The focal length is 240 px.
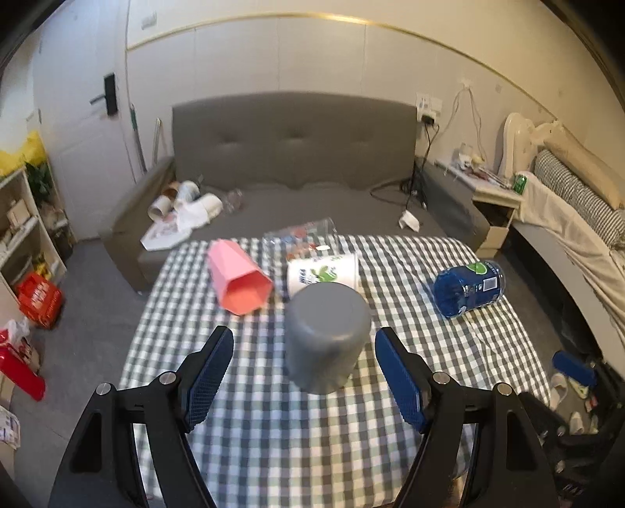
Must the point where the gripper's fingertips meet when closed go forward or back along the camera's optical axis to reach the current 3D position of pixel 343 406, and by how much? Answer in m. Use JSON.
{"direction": "forward", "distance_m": 0.081}

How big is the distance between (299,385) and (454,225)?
886mm

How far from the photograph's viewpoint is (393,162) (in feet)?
3.338

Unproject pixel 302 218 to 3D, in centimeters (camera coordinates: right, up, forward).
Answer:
(-0.4, 18.2, 86.8)

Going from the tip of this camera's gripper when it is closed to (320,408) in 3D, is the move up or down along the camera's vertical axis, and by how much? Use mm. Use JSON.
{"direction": "down", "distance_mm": 105}

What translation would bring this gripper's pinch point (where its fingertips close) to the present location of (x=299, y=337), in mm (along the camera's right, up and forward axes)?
(-3, -15, 38)

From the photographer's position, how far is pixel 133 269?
731mm

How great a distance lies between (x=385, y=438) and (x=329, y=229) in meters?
0.266

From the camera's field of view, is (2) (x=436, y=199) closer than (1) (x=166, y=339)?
No

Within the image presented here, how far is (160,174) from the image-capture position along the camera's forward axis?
88.7 cm

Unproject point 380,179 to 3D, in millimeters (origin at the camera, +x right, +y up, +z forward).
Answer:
(370, 425, 1059)

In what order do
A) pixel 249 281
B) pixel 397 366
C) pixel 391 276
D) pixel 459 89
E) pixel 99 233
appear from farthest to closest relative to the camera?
pixel 459 89, pixel 99 233, pixel 391 276, pixel 249 281, pixel 397 366

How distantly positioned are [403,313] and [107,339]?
113.4 cm

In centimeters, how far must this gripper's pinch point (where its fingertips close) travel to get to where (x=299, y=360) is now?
6.6

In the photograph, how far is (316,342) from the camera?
163 mm

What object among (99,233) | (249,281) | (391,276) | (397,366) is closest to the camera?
(397,366)

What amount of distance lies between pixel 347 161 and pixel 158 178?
33.92 inches

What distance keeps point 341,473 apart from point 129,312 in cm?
110.3

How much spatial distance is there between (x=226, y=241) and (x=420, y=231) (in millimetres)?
756

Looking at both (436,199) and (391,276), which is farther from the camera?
(436,199)

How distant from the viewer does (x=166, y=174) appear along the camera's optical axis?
93.5 centimetres

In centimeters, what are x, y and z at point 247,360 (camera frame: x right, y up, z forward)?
(-6.2, -10.3, 24.8)

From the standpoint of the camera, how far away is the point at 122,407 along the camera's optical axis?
5.3 cm

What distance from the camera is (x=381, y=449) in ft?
0.570

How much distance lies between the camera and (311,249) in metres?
0.318

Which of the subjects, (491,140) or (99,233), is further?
(491,140)

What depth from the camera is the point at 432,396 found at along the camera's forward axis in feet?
0.214
